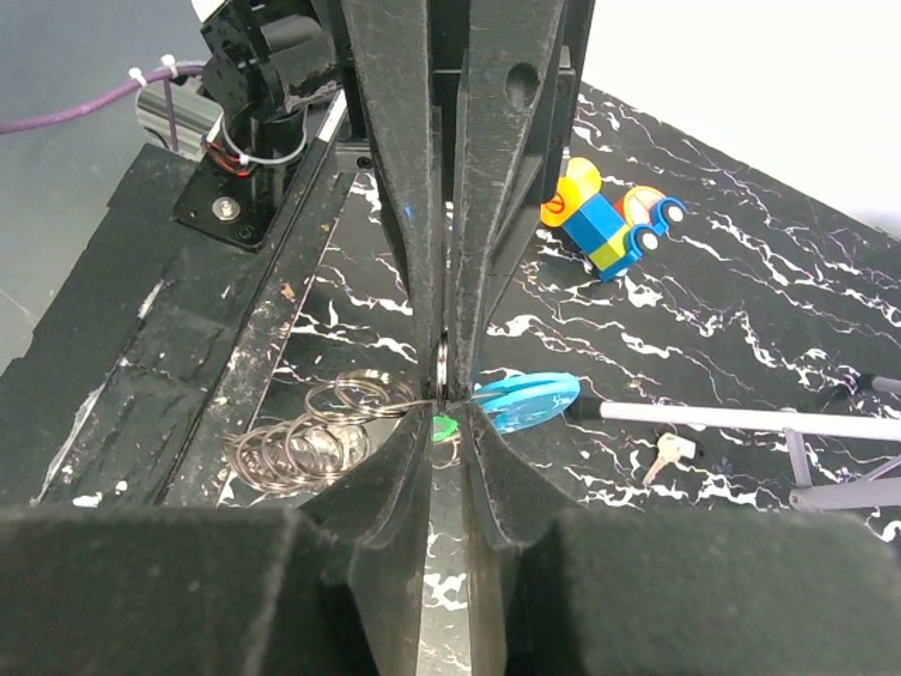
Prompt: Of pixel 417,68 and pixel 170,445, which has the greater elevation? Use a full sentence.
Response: Of pixel 417,68 and pixel 170,445, pixel 417,68 is higher.

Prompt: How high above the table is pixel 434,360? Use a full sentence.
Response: Measured up from the table, pixel 434,360 is at 27.8 cm.

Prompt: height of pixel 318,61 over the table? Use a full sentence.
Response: Measured up from the table, pixel 318,61 is at 12.4 cm.

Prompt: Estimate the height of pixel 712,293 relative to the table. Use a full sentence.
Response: Pixel 712,293 is 0.0 cm above the table.

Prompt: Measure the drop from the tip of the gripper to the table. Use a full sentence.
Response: To bring its tips level with the table, the hand must descend 26.8 cm.

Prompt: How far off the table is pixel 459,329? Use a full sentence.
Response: Measured up from the table, pixel 459,329 is at 28.6 cm.

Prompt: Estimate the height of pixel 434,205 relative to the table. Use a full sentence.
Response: Pixel 434,205 is 29.5 cm above the table.

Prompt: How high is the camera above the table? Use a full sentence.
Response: The camera is 40.9 cm above the table.

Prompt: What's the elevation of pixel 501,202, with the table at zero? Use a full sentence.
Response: Measured up from the table, pixel 501,202 is at 30.4 cm.

